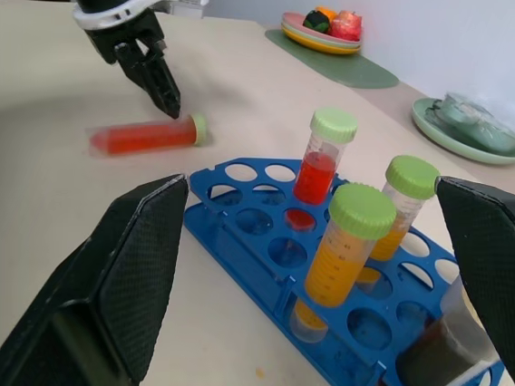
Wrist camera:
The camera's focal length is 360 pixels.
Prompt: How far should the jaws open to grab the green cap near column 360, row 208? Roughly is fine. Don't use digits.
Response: three centimetres

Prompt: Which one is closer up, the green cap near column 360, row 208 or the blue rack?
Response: the green cap

